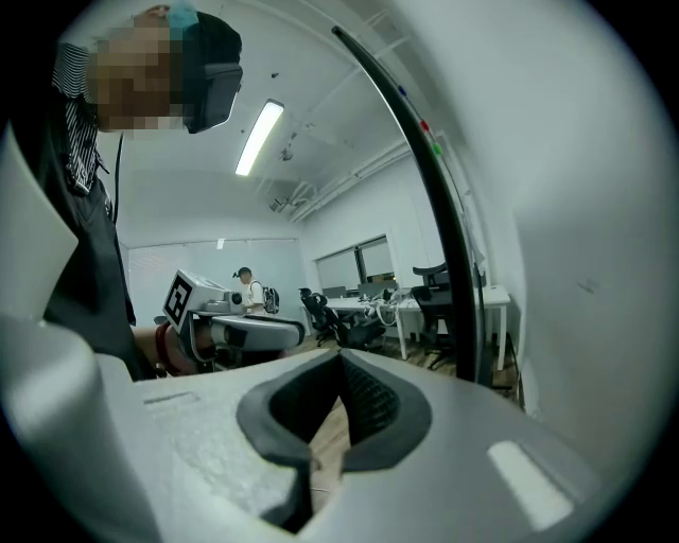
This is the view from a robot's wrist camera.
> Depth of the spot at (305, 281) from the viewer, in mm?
4087 mm
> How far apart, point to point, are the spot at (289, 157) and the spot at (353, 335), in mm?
2423 mm
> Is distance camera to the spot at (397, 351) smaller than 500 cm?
yes
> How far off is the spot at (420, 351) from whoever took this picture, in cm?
204.1 cm
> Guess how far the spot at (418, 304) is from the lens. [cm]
159.5 cm
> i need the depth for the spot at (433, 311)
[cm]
149.3 cm
